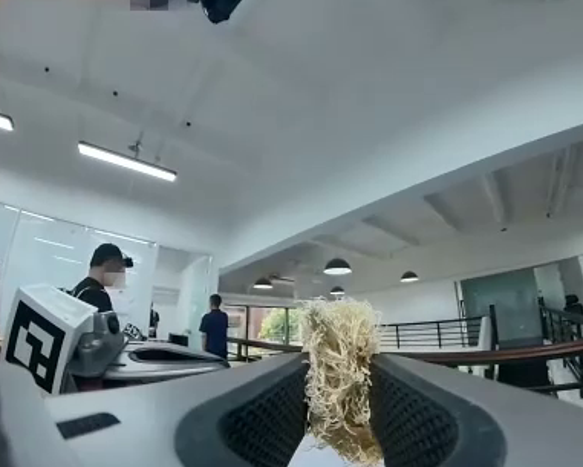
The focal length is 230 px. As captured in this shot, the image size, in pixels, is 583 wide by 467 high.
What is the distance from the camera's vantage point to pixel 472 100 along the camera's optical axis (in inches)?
49.13

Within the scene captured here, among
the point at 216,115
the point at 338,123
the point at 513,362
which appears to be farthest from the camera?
the point at 216,115

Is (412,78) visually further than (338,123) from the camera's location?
No

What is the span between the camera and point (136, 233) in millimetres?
3469

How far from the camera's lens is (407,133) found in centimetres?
166.7

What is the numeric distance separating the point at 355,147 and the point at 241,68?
1605 millimetres

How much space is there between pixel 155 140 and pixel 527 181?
6.633 m

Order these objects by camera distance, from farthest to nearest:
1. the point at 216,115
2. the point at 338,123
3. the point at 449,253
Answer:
the point at 449,253
the point at 216,115
the point at 338,123

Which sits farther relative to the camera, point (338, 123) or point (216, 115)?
point (216, 115)

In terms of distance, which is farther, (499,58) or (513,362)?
(499,58)

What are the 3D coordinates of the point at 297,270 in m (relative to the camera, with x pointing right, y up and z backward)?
(0.168, -1.120, -7.071)

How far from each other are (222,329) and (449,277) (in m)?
5.969

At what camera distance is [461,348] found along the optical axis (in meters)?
4.933

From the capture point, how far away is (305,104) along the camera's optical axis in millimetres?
2742

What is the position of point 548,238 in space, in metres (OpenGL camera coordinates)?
(6.326, -0.029, -3.594)

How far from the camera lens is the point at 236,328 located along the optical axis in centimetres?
652.6

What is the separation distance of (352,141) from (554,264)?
641.9cm

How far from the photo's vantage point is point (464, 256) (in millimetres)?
5335

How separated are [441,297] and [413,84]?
601.8cm

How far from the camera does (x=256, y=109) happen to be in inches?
112.91

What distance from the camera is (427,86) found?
5.249ft

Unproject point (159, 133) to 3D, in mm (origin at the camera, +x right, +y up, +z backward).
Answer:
(-2006, 1467, -3258)

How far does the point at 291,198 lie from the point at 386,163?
133.5 centimetres
